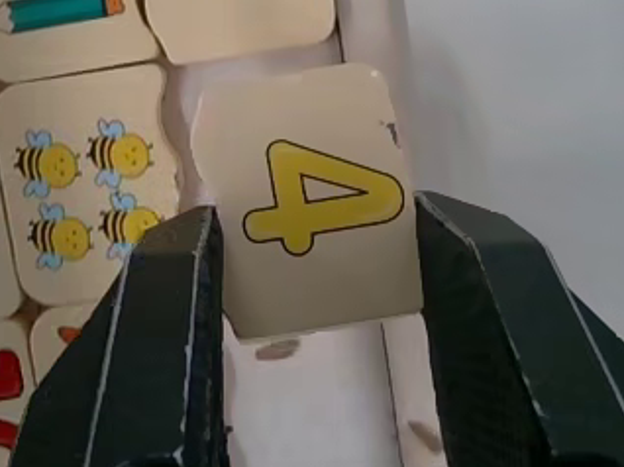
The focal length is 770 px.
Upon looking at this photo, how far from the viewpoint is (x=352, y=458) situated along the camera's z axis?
0.437 feet

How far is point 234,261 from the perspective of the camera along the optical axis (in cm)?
9.8

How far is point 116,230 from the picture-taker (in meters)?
0.119

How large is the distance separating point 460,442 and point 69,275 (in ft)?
0.216

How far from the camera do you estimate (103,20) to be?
0.370 feet

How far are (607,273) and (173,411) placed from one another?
0.289 feet

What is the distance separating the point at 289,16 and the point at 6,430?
0.265 feet

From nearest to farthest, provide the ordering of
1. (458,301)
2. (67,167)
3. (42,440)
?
(42,440), (458,301), (67,167)

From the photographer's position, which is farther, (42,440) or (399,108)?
(399,108)

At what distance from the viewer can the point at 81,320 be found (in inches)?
4.80

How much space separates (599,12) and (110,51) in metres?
0.076

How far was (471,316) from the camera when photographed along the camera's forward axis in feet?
0.264

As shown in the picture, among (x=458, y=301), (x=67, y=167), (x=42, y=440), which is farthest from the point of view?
(x=67, y=167)

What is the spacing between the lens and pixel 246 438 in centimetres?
13.0

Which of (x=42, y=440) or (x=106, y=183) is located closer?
(x=42, y=440)

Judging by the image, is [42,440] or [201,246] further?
[201,246]

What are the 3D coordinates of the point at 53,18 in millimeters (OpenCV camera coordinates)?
(-39, -32, 112)

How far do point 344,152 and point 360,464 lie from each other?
0.197 feet

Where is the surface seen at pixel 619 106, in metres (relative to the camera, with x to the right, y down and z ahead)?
(0.048, -0.020, 0.124)

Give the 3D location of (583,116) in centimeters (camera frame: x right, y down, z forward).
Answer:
(4.2, -1.8, 12.4)

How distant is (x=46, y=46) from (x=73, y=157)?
18 millimetres

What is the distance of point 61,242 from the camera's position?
0.390 feet

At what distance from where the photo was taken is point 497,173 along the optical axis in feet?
0.409
